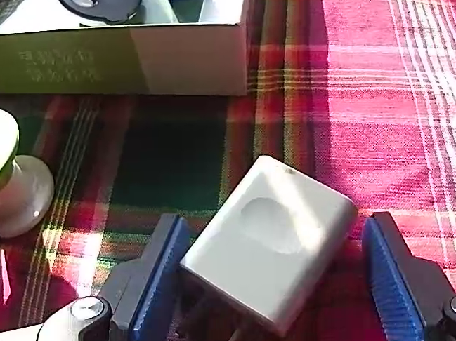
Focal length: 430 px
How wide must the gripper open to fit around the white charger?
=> 3.1cm
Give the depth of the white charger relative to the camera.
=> 10.4cm
